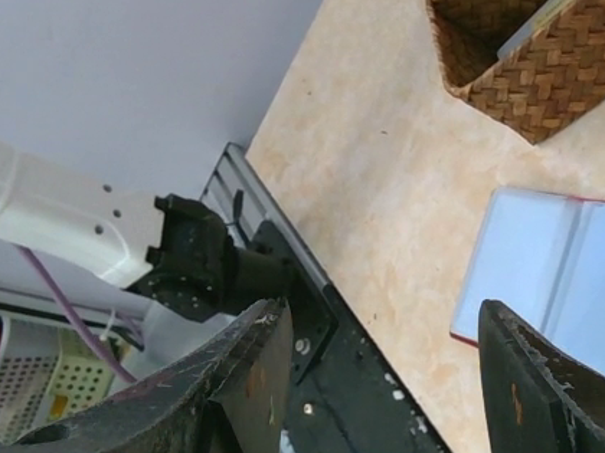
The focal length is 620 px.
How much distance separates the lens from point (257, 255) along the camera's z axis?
1.896 ft

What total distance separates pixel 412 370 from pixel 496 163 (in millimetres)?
156

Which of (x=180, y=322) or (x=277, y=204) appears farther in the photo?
(x=180, y=322)

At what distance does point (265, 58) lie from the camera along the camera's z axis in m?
0.809

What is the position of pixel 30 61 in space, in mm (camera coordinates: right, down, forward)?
(-294, -182, 733)

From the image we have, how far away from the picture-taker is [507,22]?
417 millimetres

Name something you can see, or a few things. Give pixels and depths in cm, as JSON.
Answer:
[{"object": "card holder", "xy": [592, 281], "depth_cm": 31.6}]

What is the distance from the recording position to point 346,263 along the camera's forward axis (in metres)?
0.539

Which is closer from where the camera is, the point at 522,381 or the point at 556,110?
the point at 522,381

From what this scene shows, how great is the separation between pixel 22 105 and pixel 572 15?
2.095 ft

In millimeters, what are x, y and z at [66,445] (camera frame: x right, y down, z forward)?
(-24, 23, 69)

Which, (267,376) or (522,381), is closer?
(522,381)

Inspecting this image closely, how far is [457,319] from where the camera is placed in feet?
1.255

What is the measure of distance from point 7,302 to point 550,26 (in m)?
0.752

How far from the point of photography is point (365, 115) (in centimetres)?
58.5

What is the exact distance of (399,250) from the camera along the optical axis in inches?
18.93

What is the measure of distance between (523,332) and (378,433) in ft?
1.147

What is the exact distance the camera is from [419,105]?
51.4 cm
